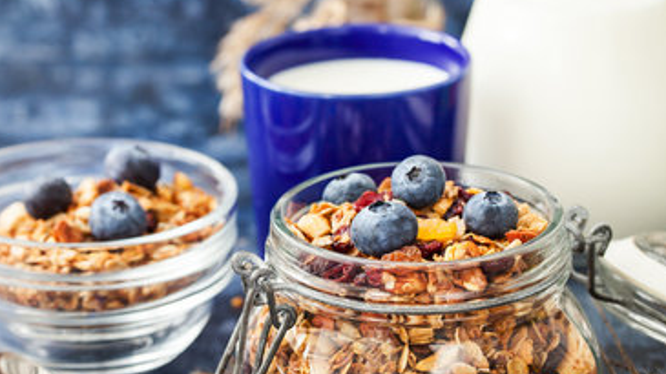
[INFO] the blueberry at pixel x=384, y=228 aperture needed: 2.1 centimetres.
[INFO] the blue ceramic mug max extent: 8.6 centimetres.
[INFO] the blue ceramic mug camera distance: 70.8 centimetres.
